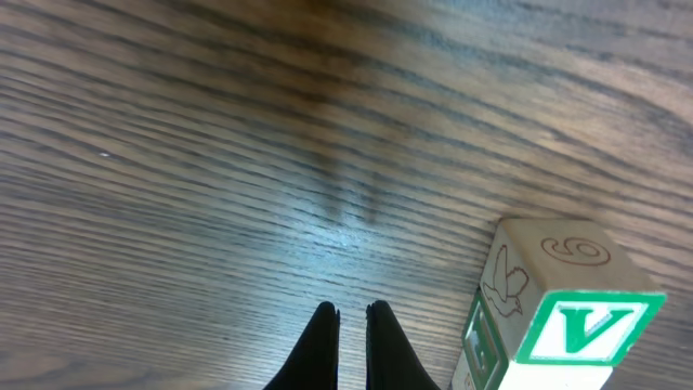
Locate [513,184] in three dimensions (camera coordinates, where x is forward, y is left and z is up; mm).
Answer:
(102, -48, 3)

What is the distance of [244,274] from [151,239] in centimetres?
3.2

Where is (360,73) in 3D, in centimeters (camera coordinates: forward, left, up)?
(8.6, -0.3, 3.0)

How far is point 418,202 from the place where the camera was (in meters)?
0.10

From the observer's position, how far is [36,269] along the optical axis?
121 millimetres

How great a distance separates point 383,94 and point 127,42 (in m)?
0.06

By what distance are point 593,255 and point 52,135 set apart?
151mm

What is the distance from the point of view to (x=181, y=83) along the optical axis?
0.09m

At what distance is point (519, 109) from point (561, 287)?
4.5cm

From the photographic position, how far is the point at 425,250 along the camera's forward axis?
11.5 centimetres

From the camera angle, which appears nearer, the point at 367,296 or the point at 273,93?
the point at 273,93

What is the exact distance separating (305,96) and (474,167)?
0.166ft

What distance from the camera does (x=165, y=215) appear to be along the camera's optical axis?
0.11 m

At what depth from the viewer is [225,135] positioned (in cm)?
9.5

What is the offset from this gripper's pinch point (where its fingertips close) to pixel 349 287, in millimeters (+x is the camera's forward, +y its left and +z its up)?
(29, -1, 1)

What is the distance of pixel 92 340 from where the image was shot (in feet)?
0.47

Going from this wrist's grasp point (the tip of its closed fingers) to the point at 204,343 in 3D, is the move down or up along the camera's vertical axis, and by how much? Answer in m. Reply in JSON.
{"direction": "down", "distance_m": 0.026}

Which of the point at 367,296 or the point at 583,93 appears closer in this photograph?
the point at 583,93

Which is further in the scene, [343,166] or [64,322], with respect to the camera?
[64,322]

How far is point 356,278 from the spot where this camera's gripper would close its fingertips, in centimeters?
2.8

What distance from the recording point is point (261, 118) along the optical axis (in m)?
0.09

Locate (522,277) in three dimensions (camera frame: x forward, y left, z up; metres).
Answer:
(0.095, -0.047, -0.022)

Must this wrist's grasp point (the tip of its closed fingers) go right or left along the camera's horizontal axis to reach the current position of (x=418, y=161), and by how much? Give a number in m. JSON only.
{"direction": "right", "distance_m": 0.021}

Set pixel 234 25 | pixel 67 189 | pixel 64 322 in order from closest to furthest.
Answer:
pixel 234 25 < pixel 67 189 < pixel 64 322

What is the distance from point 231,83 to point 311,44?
2.2cm

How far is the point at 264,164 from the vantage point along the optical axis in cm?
9.9

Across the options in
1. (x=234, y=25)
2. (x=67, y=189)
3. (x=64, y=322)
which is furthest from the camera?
(x=64, y=322)
